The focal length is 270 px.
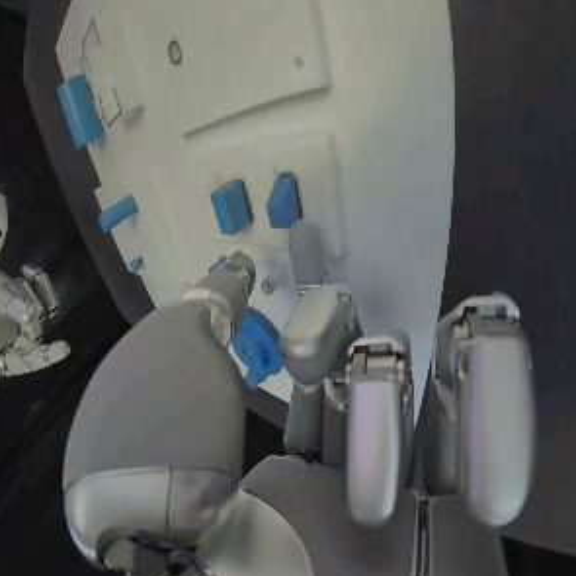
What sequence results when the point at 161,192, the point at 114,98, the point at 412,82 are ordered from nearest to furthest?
the point at 412,82
the point at 114,98
the point at 161,192

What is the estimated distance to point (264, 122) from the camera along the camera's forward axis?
13.3 centimetres

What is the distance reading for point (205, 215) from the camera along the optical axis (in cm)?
19.4

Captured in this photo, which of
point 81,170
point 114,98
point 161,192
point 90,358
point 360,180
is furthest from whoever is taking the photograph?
point 90,358

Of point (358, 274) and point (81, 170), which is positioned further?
point (81, 170)

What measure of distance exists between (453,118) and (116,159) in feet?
0.975

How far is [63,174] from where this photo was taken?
1.338ft

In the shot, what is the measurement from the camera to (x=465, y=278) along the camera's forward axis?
0.112 meters

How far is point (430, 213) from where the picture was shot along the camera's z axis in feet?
0.361

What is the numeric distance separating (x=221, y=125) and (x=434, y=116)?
11.7 cm

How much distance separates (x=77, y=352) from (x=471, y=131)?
4.404 ft

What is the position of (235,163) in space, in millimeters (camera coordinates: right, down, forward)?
(-31, -59, 149)

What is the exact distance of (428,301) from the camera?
13.1 centimetres

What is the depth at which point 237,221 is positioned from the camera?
15.4 centimetres

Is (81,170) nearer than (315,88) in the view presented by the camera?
No

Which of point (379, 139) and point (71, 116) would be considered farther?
point (71, 116)

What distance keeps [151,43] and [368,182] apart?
0.160 meters

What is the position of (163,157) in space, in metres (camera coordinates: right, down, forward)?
(-0.101, -0.087, 0.194)

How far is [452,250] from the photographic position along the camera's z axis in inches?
4.42

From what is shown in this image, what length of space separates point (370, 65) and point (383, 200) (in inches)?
1.95

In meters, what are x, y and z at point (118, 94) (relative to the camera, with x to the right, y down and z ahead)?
(-0.128, -0.121, 0.159)

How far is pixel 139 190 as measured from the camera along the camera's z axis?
9.08 inches
